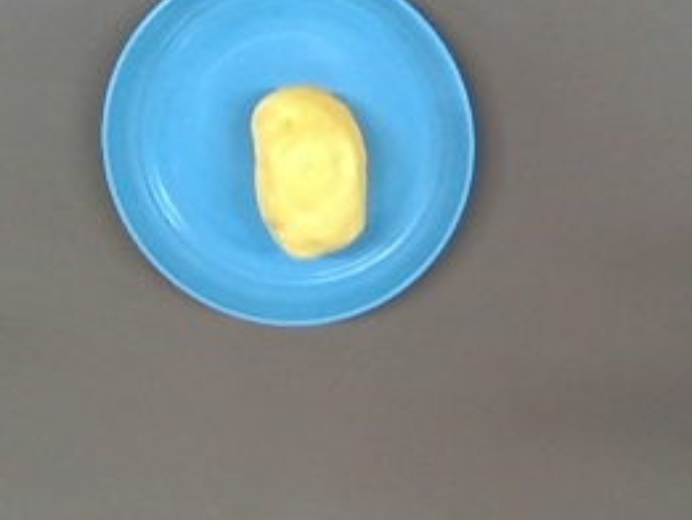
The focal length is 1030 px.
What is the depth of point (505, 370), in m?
0.61
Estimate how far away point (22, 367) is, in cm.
61.3
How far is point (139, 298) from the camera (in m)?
0.60
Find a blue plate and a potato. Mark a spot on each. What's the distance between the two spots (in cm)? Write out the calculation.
Blue plate: at (168, 67), depth ≈ 55.2 cm
Potato: at (308, 173), depth ≈ 52.6 cm
Offset across the image ≈ 9.8 cm
Depth offset = 55.2 - 52.6 = 2.6 cm
Distance = √(offset across the image² + depth offset²) = √(9.8² + 2.6²) = 10.1 cm
